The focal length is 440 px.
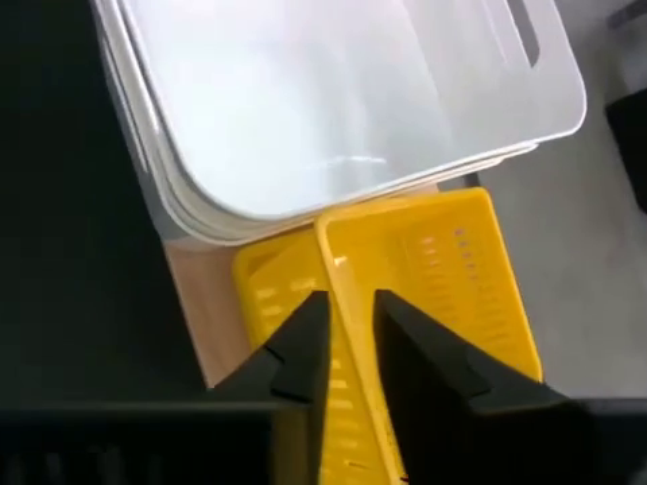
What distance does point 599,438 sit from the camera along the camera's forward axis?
3.5cm

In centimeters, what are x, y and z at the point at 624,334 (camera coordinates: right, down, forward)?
(135.0, 41.4, 196.2)

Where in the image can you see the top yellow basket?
(444, 276)

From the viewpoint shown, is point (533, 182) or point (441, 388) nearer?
point (441, 388)

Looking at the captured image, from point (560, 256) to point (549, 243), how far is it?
79 mm

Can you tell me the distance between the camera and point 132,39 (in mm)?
134

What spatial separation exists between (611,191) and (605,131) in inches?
12.37

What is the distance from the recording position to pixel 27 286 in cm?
33.2

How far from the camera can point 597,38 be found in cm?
228.9

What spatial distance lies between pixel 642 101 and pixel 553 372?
4.414ft

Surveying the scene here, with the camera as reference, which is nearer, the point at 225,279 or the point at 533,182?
the point at 225,279

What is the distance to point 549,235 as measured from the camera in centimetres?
186.2

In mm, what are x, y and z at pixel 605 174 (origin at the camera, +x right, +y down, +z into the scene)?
(1354, -327, 2101)

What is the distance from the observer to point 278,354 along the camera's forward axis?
72mm

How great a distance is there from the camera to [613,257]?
201.9cm

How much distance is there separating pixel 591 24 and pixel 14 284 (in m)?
2.82

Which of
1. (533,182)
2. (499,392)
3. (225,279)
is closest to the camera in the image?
(499,392)

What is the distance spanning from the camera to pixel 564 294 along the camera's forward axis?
183.8cm
